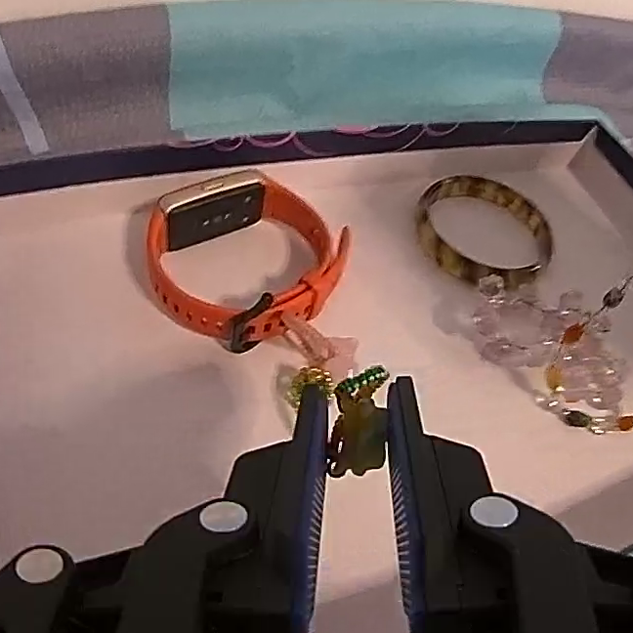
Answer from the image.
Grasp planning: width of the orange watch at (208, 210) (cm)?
6.7 cm, roughly.

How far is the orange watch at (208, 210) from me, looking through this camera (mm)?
It's roughly 212 mm from the lens.

